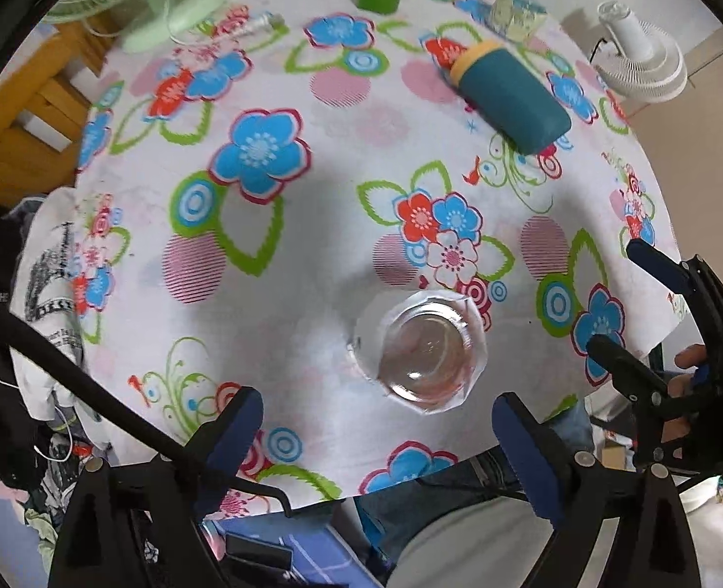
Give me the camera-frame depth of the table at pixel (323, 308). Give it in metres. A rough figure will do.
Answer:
about 0.21 meters
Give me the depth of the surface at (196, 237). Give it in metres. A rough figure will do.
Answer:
about 0.21 meters
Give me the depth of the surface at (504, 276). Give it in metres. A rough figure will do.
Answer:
about 0.22 meters
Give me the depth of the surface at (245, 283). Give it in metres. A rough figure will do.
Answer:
about 0.21 meters
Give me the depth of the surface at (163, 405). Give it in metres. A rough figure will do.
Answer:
about 0.20 meters
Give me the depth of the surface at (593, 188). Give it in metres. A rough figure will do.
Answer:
about 0.24 meters
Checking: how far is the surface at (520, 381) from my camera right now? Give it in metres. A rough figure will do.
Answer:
about 0.22 meters
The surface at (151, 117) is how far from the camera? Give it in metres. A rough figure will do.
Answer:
about 0.22 meters
